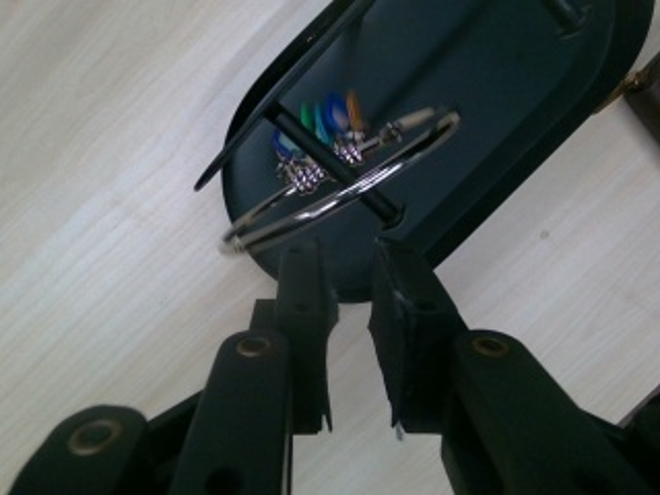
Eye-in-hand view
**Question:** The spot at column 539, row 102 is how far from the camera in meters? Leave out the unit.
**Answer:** 0.300

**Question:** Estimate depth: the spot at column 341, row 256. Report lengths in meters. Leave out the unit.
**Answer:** 0.296

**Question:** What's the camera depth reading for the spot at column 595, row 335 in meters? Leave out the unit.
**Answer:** 0.332

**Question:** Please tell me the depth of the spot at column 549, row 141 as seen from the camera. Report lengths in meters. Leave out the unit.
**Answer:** 0.302

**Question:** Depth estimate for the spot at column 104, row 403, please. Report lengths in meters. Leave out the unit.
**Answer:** 0.287

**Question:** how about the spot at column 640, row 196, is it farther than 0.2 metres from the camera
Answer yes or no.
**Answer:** Yes

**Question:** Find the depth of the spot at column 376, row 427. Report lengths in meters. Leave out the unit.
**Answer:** 0.318

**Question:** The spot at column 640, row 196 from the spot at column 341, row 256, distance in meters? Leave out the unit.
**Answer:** 0.214

